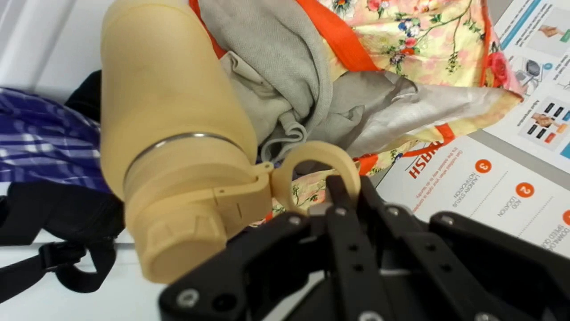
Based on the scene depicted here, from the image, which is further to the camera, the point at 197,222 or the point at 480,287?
the point at 197,222

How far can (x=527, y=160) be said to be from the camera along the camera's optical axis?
739 millimetres

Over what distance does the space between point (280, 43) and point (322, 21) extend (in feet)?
0.187

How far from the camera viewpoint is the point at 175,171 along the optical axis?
136 mm

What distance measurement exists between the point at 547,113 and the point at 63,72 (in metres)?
0.924

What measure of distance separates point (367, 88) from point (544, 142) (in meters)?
0.472

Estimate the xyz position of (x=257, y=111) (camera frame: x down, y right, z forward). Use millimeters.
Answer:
(-59, -36, 384)

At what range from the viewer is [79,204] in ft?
1.411

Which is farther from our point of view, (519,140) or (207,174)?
(519,140)

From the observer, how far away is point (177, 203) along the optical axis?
0.446 feet

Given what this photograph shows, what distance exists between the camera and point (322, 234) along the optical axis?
0.122m

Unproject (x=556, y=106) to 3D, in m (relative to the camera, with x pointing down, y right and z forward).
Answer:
(-0.123, 0.602, 0.733)

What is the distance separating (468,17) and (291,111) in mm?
245

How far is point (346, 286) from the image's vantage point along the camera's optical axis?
0.080 m

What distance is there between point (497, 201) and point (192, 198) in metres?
0.808

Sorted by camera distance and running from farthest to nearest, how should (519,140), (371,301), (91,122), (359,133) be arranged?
(519,140)
(359,133)
(91,122)
(371,301)

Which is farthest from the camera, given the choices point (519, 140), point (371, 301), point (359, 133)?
point (519, 140)

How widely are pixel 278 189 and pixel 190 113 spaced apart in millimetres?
57

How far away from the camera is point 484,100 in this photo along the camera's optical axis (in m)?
0.536

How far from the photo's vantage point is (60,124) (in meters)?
0.359

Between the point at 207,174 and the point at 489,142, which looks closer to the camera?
the point at 207,174

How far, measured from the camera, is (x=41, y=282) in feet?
1.784

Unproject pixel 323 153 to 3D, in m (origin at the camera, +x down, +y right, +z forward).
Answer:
(-0.004, 0.017, 0.157)
